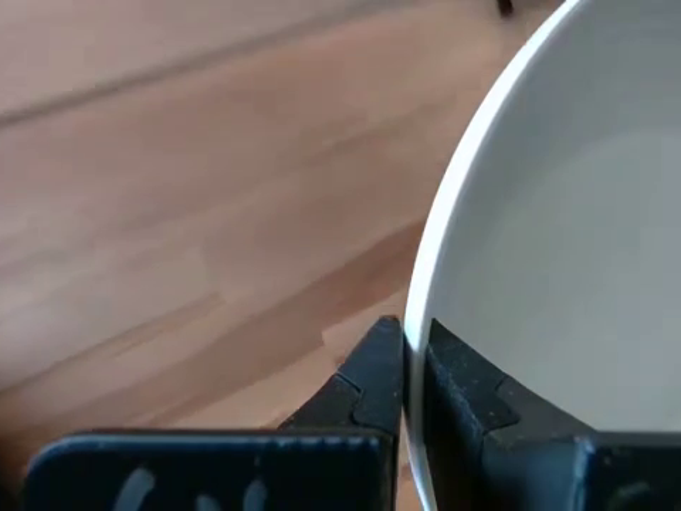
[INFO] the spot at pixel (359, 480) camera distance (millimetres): 35
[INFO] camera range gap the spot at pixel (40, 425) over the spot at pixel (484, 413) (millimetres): 221
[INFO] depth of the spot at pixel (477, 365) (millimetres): 77
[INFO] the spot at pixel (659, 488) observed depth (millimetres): 35
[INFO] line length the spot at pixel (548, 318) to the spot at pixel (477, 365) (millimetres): 67
